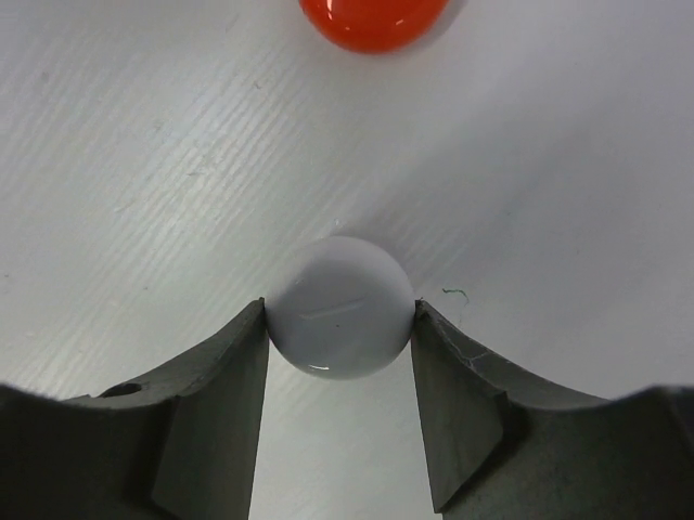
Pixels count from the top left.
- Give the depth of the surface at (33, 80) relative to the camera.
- about 14.8 cm
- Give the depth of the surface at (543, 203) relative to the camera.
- about 14.8 cm
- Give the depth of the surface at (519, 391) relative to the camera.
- about 7.2 cm
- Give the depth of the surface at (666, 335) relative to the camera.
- about 15.7 cm
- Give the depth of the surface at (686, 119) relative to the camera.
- about 13.9 cm
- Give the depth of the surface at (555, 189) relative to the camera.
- about 14.7 cm
